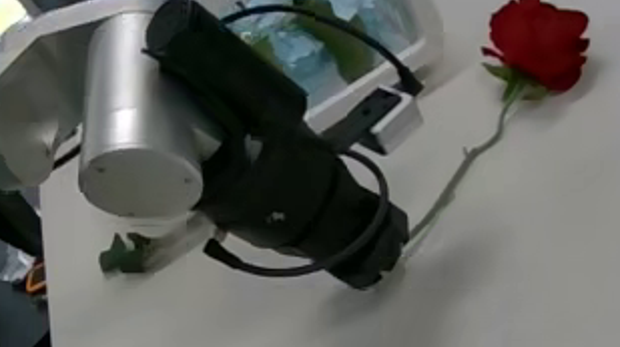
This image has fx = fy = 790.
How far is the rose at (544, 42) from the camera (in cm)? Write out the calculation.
Physical size ≈ 9.3 cm
Edges: (490, 19), (584, 60)
Size in the image = √((584 − 490)² + (60 − 19)²) = 103 px
Depth = focal length × physical size ÷ size in the image = 790 × 9.3 ÷ 103 = 71.3 cm
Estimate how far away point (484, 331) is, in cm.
55.0
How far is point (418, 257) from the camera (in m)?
0.63
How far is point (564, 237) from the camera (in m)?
0.57
